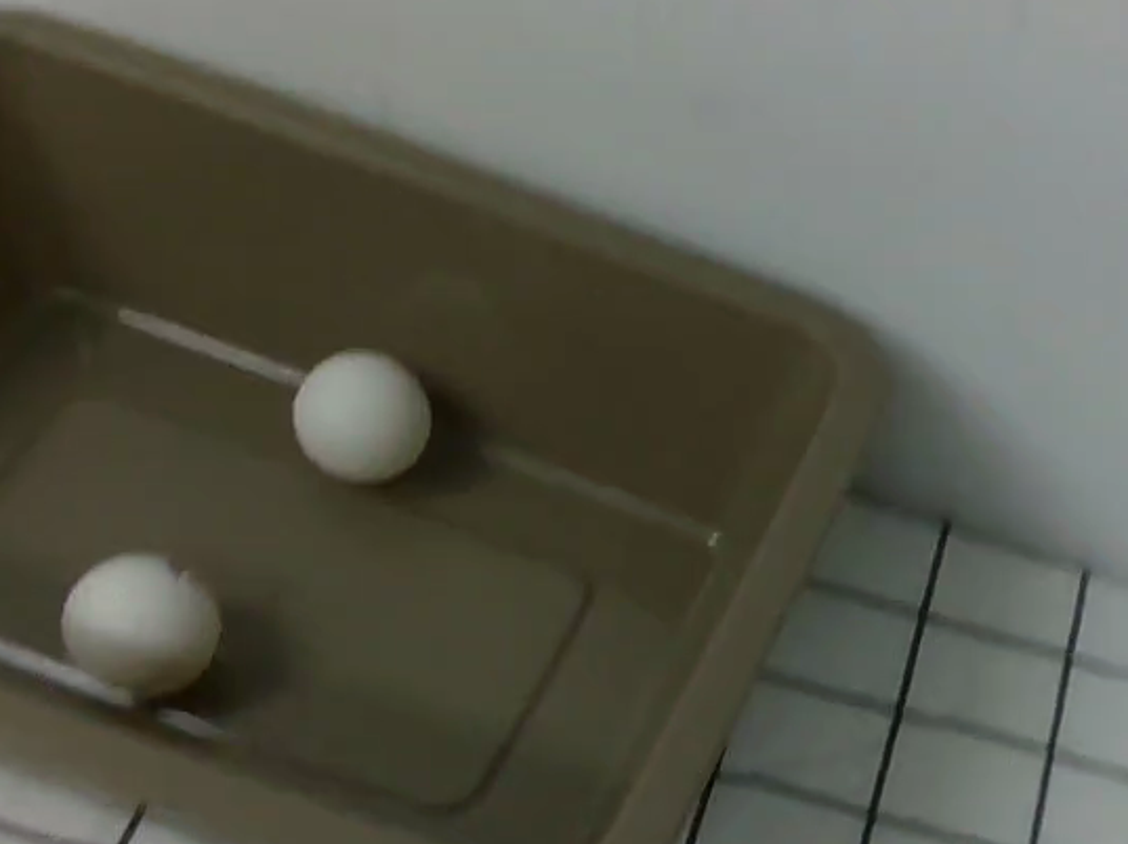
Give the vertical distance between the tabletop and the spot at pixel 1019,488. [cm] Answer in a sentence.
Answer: Its height is 2.5 centimeters.
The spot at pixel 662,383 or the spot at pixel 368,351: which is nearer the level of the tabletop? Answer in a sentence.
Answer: It's the spot at pixel 368,351.
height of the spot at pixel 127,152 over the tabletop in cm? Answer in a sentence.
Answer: Its height is 6.6 centimeters.
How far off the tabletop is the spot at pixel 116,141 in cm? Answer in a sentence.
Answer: Its height is 6.8 centimeters.
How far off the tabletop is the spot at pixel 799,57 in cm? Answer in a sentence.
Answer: It's 15.9 centimeters up.
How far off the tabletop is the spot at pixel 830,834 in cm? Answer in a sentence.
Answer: It's 0.0 centimeters up.
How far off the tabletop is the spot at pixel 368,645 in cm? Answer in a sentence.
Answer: It's 0.0 centimeters up.
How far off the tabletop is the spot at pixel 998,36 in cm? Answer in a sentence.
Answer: It's 18.5 centimeters up.
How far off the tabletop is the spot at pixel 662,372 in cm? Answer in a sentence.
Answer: It's 5.6 centimeters up.
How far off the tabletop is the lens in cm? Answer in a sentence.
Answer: The camera is at 46.5 centimeters.
